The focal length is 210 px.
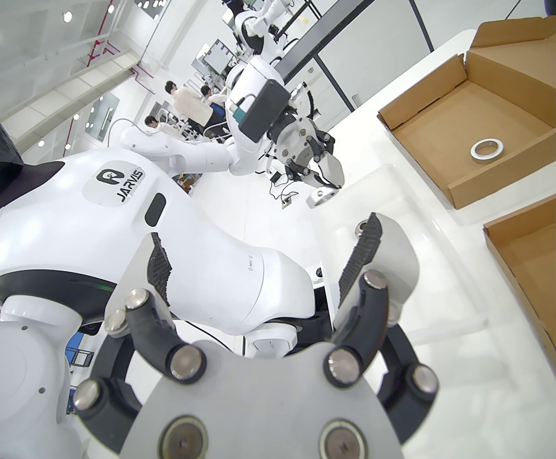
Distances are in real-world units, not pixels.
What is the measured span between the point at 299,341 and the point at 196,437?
586mm

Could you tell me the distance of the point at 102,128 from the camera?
16.941ft

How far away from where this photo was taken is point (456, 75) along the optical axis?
1.468 ft

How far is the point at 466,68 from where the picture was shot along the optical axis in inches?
17.10

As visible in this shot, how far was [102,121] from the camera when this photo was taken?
16.791 ft

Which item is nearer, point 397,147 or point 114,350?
point 114,350

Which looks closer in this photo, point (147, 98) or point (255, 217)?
point (255, 217)

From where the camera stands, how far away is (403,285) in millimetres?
76

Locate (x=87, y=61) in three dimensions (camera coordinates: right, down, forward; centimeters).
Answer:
(-426.2, -380.4, 456.0)

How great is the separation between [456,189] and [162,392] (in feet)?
1.446

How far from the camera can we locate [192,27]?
430.3cm

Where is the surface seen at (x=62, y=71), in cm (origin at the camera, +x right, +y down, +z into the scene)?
(-438.7, -323.5, 405.8)

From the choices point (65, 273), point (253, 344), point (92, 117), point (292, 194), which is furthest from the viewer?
point (92, 117)

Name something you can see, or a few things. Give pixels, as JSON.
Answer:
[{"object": "ring", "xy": [322, 197]}]

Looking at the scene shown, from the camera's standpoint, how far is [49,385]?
22.5 cm

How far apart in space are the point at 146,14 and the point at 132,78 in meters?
1.463

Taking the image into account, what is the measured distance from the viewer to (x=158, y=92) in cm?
531.8

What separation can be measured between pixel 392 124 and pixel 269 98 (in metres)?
0.457
